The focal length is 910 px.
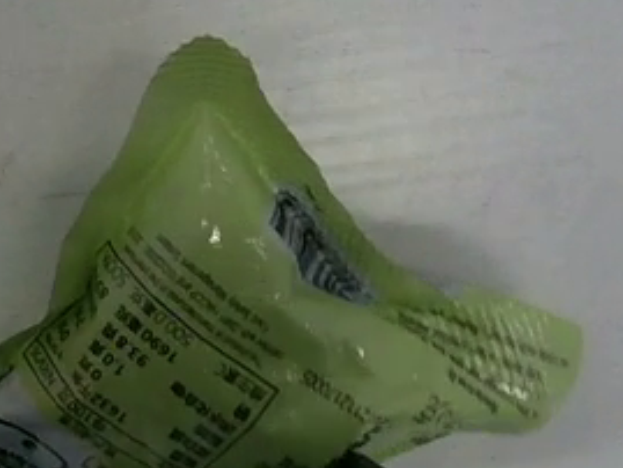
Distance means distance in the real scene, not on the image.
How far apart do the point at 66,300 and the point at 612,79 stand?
0.292 ft

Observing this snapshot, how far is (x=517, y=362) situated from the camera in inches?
5.26

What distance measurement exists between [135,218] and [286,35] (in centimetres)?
3.6

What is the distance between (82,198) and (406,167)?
49mm

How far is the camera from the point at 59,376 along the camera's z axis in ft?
0.391

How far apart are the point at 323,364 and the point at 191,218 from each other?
0.086ft

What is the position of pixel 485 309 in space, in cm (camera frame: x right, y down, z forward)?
(2.4, 1.1, 13.3)

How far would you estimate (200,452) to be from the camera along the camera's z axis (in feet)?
0.407

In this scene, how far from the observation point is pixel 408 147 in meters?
0.144

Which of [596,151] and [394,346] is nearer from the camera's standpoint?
[394,346]

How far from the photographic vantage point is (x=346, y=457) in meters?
0.133

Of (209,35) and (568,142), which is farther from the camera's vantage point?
(568,142)

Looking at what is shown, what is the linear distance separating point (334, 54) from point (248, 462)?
0.059 meters

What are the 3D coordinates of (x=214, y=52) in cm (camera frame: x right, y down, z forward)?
(-1.2, -2.2, 11.5)

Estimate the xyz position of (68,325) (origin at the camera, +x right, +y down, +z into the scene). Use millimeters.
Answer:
(-32, 12, 119)

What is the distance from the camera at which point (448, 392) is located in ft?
0.419

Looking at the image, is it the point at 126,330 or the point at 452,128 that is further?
the point at 452,128

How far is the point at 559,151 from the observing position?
0.152m

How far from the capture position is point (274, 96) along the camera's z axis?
0.442 ft

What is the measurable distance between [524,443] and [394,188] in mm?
58

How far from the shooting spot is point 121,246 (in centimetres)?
11.4
